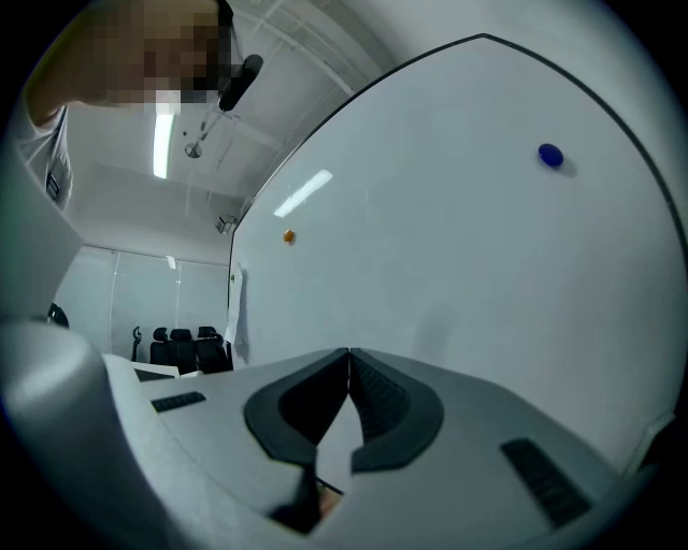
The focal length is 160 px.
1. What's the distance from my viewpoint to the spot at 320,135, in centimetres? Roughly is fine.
About 33 centimetres.
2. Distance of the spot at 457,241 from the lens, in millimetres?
The camera is 142 millimetres from the spot at 457,241.
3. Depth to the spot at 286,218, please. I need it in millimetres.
363 millimetres.
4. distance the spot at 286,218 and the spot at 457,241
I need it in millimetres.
That's roughly 349 millimetres.
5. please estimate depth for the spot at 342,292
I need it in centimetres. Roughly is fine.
Estimated at 23 centimetres.
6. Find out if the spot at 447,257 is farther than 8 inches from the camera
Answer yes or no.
No.
